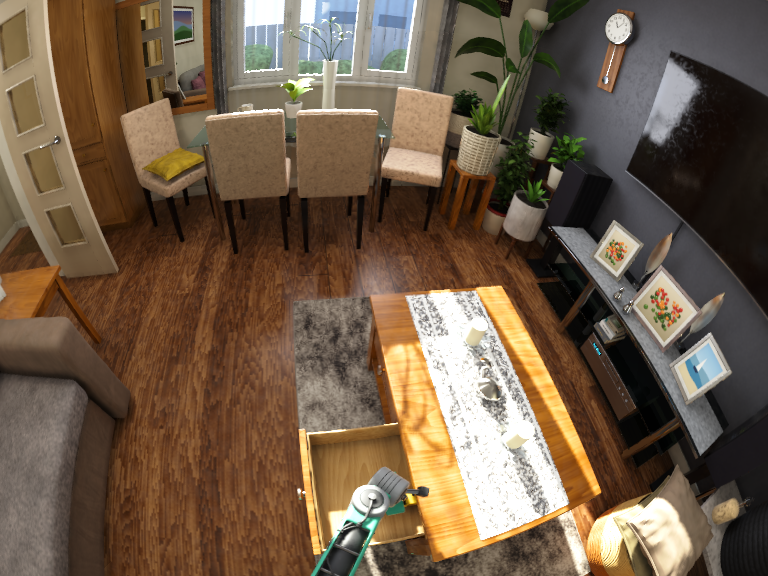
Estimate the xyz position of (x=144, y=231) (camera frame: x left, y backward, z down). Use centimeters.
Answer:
(191.4, -212.0, -45.2)

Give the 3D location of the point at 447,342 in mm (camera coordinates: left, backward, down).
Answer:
(-224, -1135, 192)

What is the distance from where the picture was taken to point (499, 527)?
2.263ft

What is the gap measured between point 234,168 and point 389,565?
2.013 metres

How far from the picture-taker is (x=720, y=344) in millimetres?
1021

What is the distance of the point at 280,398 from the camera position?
1389mm

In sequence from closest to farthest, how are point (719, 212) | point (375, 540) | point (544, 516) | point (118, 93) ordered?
point (544, 516) → point (375, 540) → point (719, 212) → point (118, 93)

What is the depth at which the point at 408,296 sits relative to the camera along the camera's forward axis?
1274mm

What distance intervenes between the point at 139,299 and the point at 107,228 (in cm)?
108.2

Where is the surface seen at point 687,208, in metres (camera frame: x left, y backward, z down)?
(-1.551, -1.138, -0.406)

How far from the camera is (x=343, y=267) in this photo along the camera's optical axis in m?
2.055

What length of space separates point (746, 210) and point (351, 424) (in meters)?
2.080

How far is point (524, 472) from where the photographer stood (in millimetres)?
809

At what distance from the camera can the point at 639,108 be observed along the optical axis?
4.436 feet

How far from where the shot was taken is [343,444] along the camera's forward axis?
1.009 meters

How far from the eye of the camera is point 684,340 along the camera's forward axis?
1258 mm

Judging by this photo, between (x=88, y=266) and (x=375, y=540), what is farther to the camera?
(x=88, y=266)

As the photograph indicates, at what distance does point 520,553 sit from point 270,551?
3.254 feet

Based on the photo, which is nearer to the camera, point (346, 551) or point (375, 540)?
point (346, 551)

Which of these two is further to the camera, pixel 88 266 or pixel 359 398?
pixel 88 266

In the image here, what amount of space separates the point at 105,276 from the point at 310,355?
1668 mm

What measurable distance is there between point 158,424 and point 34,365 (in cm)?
64.0

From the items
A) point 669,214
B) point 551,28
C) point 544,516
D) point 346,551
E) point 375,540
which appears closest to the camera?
point 346,551
